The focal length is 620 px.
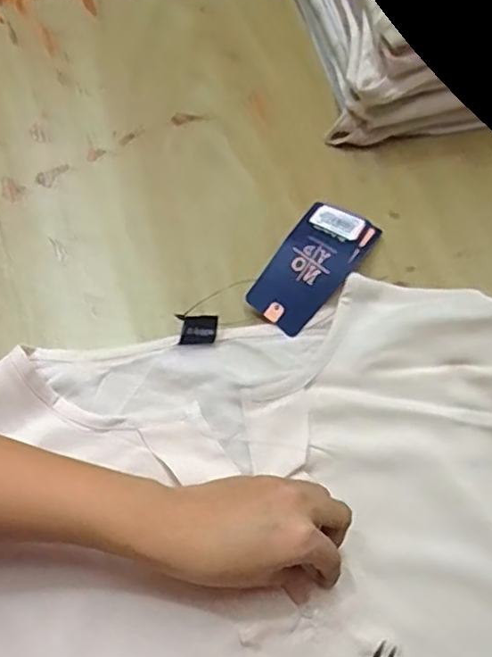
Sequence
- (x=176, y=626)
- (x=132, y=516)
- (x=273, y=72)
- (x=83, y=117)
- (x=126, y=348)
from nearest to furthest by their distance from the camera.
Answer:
1. (x=132, y=516)
2. (x=176, y=626)
3. (x=126, y=348)
4. (x=83, y=117)
5. (x=273, y=72)

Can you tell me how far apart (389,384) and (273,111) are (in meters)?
0.245

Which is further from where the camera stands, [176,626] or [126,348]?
[126,348]

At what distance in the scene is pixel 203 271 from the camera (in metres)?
0.452

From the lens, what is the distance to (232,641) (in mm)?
345

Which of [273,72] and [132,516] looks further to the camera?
[273,72]

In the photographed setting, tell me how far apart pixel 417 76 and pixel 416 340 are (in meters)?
0.185

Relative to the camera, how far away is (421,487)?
1.335ft

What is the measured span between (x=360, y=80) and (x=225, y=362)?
21.9cm

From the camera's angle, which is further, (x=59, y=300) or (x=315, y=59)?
(x=315, y=59)

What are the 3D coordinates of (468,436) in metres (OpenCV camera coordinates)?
(0.140, 0.072, 0.424)

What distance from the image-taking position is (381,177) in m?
0.520

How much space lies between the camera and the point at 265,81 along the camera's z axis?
546mm

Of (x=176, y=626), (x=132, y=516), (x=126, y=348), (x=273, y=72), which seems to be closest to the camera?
(x=132, y=516)

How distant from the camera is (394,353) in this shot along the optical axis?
441 mm

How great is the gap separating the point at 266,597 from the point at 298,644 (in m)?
0.031

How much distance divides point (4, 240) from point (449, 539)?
14.06 inches

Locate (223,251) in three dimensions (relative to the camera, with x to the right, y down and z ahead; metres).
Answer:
(-0.019, -0.054, 0.463)

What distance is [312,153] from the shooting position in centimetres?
52.0

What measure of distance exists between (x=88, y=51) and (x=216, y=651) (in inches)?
18.10

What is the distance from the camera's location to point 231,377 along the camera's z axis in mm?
413

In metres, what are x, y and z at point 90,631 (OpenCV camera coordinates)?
(-0.090, 0.176, 0.332)

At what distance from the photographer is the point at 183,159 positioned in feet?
1.627
